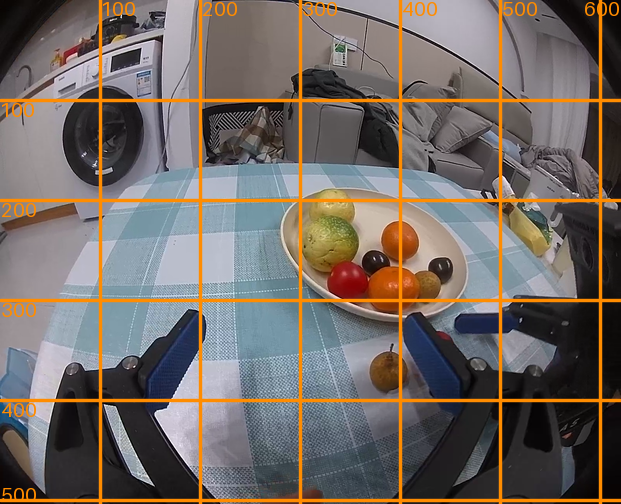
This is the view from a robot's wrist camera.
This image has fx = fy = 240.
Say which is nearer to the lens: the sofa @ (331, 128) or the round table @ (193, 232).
the round table
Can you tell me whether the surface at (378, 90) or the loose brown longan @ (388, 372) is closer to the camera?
the loose brown longan @ (388, 372)
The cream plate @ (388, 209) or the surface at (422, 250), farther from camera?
the cream plate @ (388, 209)
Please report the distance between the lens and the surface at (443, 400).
approximately 0.060 metres
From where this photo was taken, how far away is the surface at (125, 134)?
approximately 0.764 metres
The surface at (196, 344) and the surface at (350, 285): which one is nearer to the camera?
the surface at (196, 344)
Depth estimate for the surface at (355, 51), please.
approximately 1.210 metres
